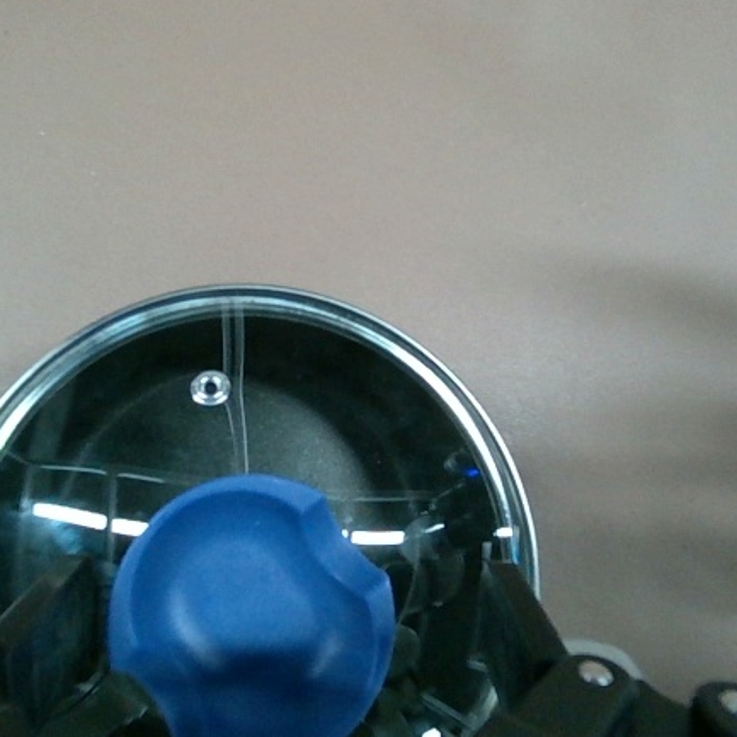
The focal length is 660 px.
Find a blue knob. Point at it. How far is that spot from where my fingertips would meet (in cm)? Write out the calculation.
Where the fingertips would meet: at (289, 598), depth ≈ 16.4 cm
Blue knob: at (251, 618), depth ≈ 14.5 cm
Forward = object depth − fingertip depth = 14.5 − 16.4 = -1.9 cm
Right of the fingertips ≈ -0.7 cm
Down from the fingertips ≈ -0.3 cm
Straight-line distance = √(forward² + right² + down²) = √((-1.9)² + (-0.7)² + (-0.3)²) = 2.0 cm
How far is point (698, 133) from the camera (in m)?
0.341
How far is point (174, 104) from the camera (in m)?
0.301
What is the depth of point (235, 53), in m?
0.310
